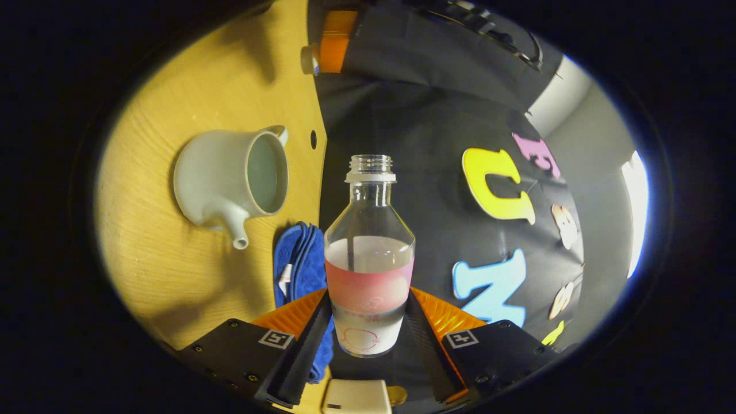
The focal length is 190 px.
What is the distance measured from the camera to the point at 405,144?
1.799ft

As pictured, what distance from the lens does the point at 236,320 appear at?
0.063 metres

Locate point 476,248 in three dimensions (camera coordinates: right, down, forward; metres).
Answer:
(0.308, 0.117, 0.448)

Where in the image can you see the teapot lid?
[391, 395]

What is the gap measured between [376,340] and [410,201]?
1.406 feet

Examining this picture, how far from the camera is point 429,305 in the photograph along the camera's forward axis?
106 mm

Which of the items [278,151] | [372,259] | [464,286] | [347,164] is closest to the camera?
[372,259]

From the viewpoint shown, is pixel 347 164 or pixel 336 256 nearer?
pixel 336 256

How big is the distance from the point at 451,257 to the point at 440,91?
0.917 m

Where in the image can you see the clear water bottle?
(369, 253)

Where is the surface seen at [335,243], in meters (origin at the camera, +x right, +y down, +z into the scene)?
(-0.019, 0.021, 0.103)

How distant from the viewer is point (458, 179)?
20.44 inches

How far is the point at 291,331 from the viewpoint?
0.073 metres

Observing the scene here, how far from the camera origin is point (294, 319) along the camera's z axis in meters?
0.087

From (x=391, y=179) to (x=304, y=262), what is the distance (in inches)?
7.92

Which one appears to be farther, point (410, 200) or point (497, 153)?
point (497, 153)

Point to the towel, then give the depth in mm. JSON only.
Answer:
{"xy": [299, 259], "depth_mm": 231}

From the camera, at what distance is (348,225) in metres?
0.105

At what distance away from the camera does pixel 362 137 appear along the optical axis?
21.37 inches

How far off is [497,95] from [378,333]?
1.300 m
